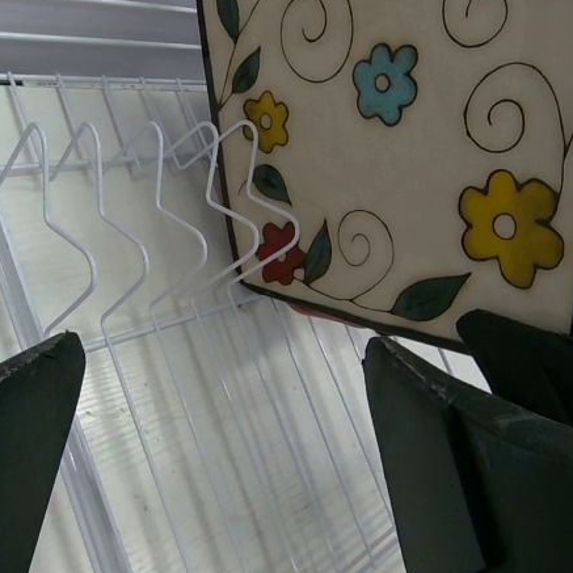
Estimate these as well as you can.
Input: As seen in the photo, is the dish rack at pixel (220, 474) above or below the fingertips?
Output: below
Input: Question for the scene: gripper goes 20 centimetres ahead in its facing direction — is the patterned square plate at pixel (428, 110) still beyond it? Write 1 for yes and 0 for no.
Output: 0
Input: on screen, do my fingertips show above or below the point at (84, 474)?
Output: above
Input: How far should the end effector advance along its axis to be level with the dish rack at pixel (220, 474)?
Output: 2.9 centimetres
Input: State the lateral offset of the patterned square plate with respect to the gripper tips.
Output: right 8.5 centimetres
